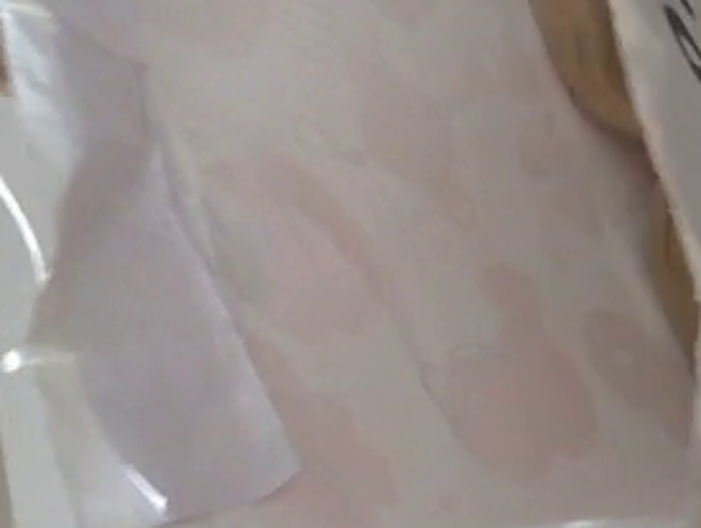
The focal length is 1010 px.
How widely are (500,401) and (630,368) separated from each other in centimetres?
6.3

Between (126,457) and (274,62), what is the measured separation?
139mm

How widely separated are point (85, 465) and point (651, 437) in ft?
0.580

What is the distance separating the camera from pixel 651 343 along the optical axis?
32.6 cm

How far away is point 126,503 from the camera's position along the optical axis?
19.0cm

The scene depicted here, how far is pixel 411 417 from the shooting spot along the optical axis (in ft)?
0.810

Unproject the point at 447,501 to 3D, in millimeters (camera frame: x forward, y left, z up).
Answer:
(234, -22, -55)

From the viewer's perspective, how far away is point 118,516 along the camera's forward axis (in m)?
0.189

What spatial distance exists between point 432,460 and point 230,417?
5.5 centimetres

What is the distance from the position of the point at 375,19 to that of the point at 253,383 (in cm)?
14.6

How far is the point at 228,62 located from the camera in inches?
11.03

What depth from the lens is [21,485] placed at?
82.2cm

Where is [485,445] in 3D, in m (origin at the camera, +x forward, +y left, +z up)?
(0.256, -0.034, -0.046)

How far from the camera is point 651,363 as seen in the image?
320mm

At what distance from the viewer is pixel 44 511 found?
79.2 centimetres

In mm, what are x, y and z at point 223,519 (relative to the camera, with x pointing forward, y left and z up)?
(195, 25, -50)

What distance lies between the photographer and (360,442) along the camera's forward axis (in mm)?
231

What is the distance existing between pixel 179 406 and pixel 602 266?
0.176 m
